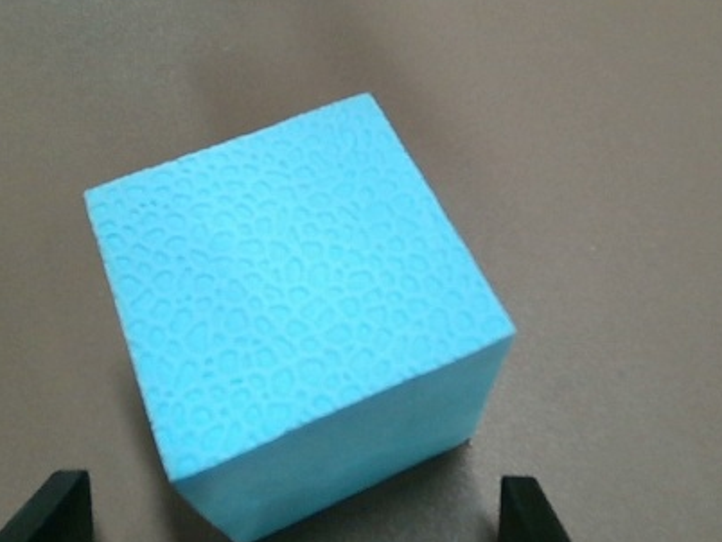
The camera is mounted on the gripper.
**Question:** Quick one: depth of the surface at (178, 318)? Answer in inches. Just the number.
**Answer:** 4.5

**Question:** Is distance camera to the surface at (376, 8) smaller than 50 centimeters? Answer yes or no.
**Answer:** Yes

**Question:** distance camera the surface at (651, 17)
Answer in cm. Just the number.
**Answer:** 23.7

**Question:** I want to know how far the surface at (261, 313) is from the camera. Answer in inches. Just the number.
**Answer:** 4.5

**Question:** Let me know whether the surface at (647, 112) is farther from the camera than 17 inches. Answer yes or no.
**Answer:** No

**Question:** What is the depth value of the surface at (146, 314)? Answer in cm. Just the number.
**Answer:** 11.5

